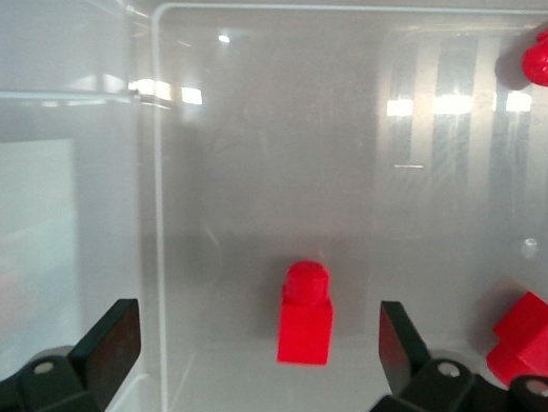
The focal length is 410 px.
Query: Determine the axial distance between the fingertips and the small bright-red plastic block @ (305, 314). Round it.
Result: The small bright-red plastic block @ (305, 314) is 7 cm ahead.
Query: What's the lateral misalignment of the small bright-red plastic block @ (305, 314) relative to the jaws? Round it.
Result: Maybe 2 cm right.
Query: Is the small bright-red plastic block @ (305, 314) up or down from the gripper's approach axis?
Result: In gripper coordinates, the vertical direction toward the small bright-red plastic block @ (305, 314) is down.
